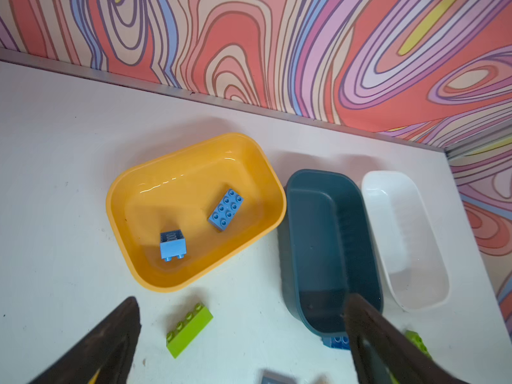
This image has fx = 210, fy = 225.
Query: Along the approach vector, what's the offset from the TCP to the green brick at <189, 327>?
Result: 119 mm or so.
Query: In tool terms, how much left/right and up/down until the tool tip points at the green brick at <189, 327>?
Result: 64 mm left and 196 mm down in the tool frame.
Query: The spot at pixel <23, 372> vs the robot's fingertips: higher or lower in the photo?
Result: The spot at pixel <23, 372> is lower in the photo.
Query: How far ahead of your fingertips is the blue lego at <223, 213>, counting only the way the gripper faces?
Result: I'd say 241 mm.
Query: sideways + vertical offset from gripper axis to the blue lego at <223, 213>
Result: The in-plane displacement from the gripper axis to the blue lego at <223, 213> amounts to 22 mm left and 107 mm down.
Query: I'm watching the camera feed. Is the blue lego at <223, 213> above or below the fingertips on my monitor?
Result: In the photo, the blue lego at <223, 213> is above the fingertips.
